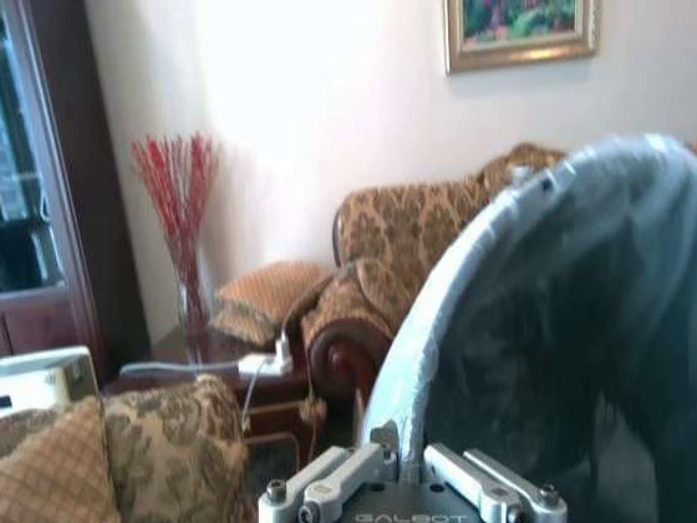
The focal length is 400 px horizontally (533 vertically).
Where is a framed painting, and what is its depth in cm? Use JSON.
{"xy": [492, 34], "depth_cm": 208.3}
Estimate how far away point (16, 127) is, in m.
1.70
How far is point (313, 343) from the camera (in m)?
1.39
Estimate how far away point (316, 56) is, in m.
2.07
